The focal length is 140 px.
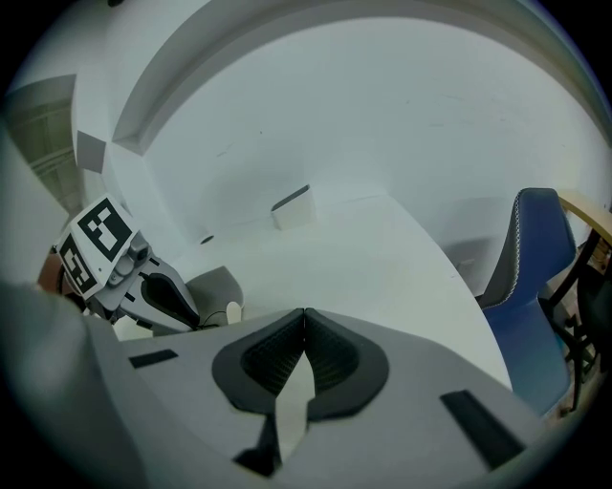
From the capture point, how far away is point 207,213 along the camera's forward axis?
0.574 metres

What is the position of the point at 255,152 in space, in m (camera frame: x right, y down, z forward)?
(-0.167, -0.287, 0.404)

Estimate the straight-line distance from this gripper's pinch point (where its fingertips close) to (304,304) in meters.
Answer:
0.075

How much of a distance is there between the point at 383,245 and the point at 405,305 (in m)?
0.113

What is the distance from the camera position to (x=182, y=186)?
0.514 metres

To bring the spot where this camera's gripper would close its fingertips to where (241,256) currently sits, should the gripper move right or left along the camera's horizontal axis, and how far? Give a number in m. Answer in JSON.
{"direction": "left", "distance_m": 0.158}

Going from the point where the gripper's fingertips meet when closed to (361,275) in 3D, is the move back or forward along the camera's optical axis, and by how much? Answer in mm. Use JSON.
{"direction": "forward", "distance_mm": 82}

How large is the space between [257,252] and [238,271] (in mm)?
66

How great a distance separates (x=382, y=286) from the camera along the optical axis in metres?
0.163

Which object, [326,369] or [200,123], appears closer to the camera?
[326,369]

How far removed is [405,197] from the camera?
0.401 metres

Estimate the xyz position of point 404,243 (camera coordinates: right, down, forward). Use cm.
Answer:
(16.1, 0.2, 21.3)

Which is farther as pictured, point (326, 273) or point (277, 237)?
point (277, 237)

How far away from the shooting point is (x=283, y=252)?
0.986ft

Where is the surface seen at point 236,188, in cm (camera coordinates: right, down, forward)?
(-26.4, -19.8, 48.6)

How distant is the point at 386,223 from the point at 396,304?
0.187 metres

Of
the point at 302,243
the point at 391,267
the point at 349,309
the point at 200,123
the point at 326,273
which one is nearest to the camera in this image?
the point at 349,309

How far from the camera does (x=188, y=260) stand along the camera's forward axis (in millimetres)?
431

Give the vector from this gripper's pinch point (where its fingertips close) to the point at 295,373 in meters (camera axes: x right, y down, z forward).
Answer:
(-0.004, 0.070, 0.000)

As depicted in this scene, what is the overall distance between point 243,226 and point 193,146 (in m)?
0.380

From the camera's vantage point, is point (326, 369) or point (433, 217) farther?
point (433, 217)

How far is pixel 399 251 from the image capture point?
20.3 cm

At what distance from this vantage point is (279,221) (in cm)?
38.8

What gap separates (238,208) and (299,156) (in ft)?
1.025

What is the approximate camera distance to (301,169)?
0.417 m

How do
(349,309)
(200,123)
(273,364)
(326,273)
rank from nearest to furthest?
(273,364) < (349,309) < (326,273) < (200,123)

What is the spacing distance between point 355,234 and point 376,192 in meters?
0.230
